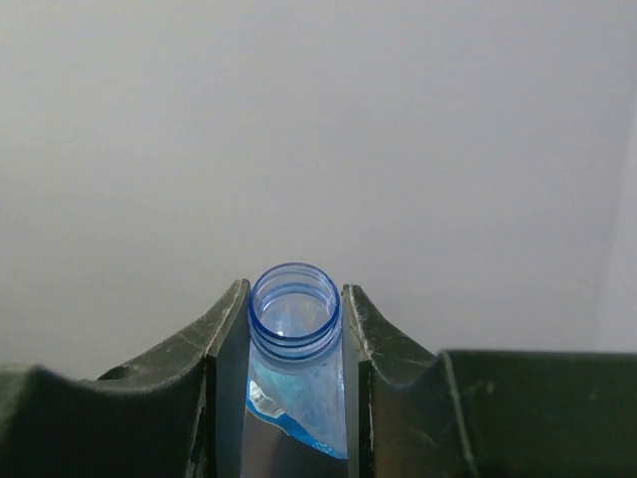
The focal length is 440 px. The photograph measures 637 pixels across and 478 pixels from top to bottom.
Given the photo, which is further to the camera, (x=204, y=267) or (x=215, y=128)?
(x=204, y=267)

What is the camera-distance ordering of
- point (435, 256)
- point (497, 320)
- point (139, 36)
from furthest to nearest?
point (497, 320), point (435, 256), point (139, 36)

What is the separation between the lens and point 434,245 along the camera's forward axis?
2.150 ft

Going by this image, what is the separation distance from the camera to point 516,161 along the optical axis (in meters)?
0.602

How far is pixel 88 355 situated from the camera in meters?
0.767

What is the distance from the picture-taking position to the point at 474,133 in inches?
23.19

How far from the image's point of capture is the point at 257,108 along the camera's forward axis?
58.3 centimetres

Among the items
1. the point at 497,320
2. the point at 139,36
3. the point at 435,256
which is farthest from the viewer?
the point at 497,320

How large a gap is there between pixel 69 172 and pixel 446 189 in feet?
1.773

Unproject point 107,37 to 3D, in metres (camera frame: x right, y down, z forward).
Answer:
(-0.271, -0.258, 0.555)

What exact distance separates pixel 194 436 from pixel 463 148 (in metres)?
0.592

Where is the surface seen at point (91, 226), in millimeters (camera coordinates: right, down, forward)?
(-345, -18, 659)

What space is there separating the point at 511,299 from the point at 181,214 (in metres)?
0.530

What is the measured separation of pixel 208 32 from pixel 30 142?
300 mm

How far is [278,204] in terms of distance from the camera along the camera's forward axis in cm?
63.7

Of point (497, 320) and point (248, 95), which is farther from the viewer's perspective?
point (497, 320)

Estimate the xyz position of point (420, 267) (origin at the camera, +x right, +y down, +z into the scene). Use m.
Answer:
(0.157, 0.043, 0.673)

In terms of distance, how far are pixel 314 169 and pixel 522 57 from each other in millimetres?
303

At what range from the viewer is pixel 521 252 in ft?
2.152

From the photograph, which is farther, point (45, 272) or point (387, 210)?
point (45, 272)

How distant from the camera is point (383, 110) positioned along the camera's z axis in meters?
0.579

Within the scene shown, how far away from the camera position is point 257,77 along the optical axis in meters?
0.567

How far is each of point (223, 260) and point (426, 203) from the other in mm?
317
